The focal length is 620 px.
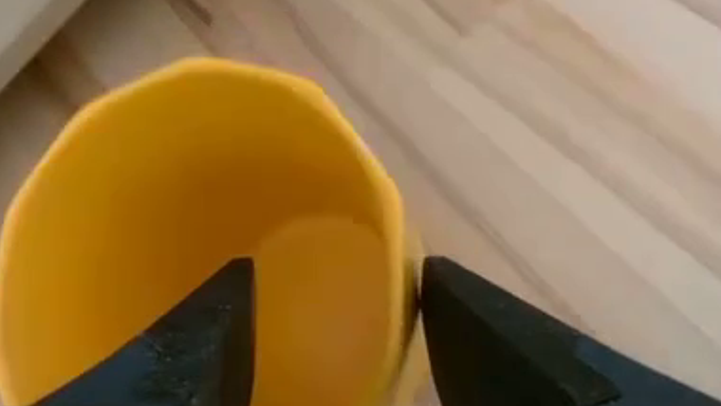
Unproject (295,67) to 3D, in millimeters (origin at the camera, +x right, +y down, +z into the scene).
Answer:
(-25, -51, 231)

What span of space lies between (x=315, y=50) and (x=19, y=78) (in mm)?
146

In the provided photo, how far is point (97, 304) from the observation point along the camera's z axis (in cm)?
14.4

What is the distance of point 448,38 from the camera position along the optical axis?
0.22 m

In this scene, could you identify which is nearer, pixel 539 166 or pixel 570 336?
pixel 570 336

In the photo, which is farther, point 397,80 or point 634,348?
point 397,80

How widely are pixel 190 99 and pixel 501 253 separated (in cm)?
10.8

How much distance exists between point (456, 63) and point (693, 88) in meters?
0.07

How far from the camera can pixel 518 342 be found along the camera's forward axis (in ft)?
0.25

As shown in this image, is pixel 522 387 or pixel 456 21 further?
pixel 456 21

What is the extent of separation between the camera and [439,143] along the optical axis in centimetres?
20.9

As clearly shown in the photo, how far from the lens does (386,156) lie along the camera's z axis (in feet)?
0.70

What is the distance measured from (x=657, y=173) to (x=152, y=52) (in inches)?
7.57

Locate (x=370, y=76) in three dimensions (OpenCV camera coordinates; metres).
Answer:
(0.003, -0.045, 0.222)

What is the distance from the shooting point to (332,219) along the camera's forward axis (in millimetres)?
188

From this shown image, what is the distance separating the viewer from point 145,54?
25.2 cm

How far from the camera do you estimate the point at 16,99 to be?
266 millimetres

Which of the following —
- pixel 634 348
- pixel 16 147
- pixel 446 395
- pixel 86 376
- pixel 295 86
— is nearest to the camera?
pixel 86 376

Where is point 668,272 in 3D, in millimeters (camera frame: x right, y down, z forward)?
(85, 19, 183)

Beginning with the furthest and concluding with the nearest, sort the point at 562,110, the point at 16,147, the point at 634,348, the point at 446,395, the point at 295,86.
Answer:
the point at 16,147 > the point at 562,110 > the point at 634,348 > the point at 295,86 > the point at 446,395

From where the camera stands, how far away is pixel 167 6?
255 millimetres

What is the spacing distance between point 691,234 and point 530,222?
0.04 meters

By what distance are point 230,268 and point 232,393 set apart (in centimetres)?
2.5
